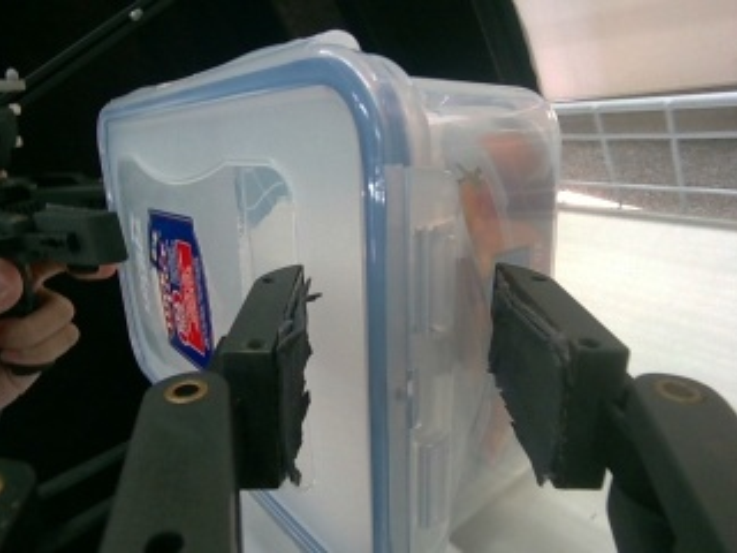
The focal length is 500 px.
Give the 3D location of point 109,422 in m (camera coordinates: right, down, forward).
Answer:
(-0.634, 0.358, 1.204)

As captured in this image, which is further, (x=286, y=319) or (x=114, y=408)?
(x=114, y=408)

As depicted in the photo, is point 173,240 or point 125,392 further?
point 125,392

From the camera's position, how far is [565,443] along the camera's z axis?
0.252ft

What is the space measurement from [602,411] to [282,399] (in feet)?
0.15

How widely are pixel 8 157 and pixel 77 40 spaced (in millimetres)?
889

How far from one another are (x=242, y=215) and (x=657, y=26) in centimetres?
171.0

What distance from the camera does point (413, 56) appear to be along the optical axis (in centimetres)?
133.5

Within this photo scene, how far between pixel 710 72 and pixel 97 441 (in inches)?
76.36

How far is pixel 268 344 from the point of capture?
0.07m

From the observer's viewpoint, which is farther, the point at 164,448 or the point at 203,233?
the point at 203,233

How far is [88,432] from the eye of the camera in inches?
46.32

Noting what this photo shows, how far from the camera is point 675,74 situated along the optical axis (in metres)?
1.52

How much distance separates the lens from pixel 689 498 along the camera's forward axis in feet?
0.17

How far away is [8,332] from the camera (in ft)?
0.90

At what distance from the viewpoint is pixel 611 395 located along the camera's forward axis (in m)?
0.07

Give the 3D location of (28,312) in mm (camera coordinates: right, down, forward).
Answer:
(-192, 20, 276)

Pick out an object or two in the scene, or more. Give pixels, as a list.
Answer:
- container [330,231]
